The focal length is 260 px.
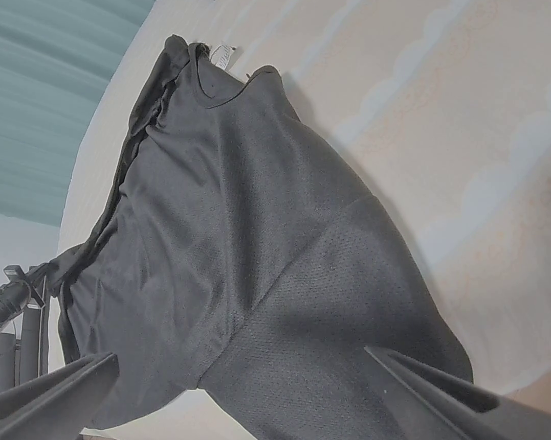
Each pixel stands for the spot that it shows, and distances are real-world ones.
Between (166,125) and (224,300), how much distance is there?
255mm

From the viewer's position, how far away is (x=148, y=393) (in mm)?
206

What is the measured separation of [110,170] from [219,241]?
1.475ft

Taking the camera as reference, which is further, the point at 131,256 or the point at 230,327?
the point at 131,256

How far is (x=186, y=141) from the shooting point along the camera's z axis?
0.25 metres

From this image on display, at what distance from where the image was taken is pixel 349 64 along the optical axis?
0.15 metres

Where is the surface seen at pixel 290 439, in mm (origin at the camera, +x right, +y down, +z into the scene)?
(11, 110, 110)

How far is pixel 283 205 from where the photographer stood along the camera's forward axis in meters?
0.15

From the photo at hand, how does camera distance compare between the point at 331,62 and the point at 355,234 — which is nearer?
the point at 355,234

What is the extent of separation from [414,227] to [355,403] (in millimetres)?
80

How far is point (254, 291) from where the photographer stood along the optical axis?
150mm

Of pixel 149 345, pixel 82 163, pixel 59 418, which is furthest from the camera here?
pixel 82 163

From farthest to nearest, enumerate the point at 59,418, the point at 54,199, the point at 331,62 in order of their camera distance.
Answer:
the point at 54,199 → the point at 331,62 → the point at 59,418

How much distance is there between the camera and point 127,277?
0.960 ft

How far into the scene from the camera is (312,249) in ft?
0.43

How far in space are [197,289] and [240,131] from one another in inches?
4.76

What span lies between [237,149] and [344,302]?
12.4cm

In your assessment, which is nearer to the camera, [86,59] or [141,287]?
[141,287]

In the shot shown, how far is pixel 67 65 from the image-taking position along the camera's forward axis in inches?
45.04

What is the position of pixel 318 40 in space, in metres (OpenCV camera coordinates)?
(0.036, -0.132, 0.176)

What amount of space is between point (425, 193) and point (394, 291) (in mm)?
44

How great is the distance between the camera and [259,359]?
0.435 feet

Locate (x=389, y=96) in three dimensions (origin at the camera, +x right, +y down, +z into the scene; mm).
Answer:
(63, -65, 132)
